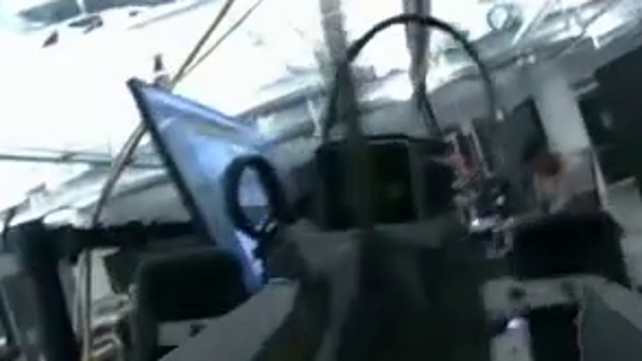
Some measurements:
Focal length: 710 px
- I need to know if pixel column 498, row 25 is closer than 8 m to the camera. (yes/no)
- Yes
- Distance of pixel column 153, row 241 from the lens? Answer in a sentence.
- Pixel column 153, row 241 sits about 1.20 m away.
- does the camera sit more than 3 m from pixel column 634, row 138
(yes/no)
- Yes
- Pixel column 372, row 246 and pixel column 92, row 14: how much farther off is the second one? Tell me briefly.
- Estimated 3.76 m.
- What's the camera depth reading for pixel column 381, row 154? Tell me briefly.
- Close to 0.29 m.
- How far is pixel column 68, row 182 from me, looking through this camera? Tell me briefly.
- Estimated at 4.99 m.
